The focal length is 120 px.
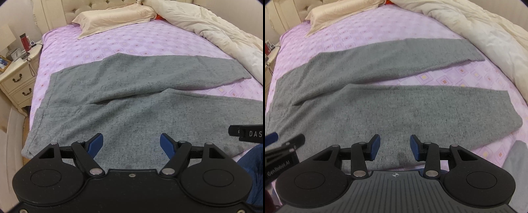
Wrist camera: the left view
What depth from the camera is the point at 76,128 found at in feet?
0.868

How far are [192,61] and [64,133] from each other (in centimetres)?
49.1

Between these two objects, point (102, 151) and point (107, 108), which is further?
point (107, 108)

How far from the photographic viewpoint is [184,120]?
27.8 cm

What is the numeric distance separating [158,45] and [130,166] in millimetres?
502

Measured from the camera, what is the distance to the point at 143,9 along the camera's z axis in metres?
0.766

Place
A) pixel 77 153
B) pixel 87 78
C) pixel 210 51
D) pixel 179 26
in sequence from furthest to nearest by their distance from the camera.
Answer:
pixel 179 26, pixel 210 51, pixel 87 78, pixel 77 153

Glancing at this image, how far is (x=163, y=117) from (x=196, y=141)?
10.1 cm

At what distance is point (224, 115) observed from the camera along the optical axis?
0.895 ft

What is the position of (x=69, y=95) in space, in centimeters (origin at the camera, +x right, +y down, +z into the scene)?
(-18.5, -3.7, 32.1)

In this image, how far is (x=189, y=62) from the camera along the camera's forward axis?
40.7 centimetres

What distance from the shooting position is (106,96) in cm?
30.1

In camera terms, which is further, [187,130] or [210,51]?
[210,51]

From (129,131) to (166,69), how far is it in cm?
24.8

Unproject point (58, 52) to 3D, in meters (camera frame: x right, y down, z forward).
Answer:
(-0.432, -0.323, 0.557)

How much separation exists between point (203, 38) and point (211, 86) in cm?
52.3

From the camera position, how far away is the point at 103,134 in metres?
0.259

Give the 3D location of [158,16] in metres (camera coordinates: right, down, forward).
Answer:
(0.218, -0.786, 0.824)

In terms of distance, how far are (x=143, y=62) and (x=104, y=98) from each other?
0.197m

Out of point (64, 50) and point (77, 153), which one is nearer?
point (77, 153)

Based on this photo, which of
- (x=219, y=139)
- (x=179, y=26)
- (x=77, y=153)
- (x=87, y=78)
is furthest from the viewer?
(x=179, y=26)

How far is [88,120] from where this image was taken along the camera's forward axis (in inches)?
10.96

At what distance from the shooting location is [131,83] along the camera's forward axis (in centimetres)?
33.7
